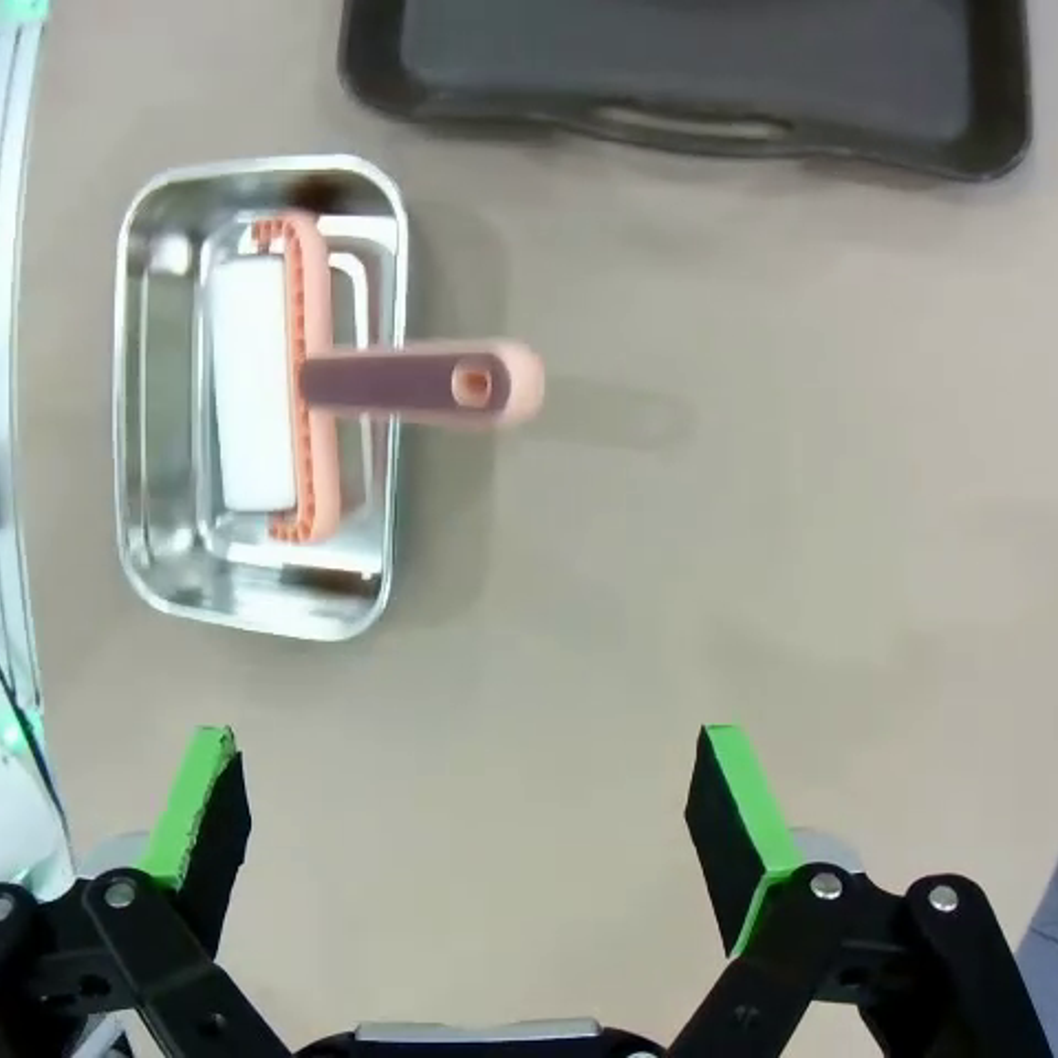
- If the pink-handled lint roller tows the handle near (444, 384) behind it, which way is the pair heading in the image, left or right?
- Left
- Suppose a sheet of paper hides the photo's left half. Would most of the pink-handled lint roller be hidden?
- Yes
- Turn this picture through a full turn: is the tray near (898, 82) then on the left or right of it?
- Right
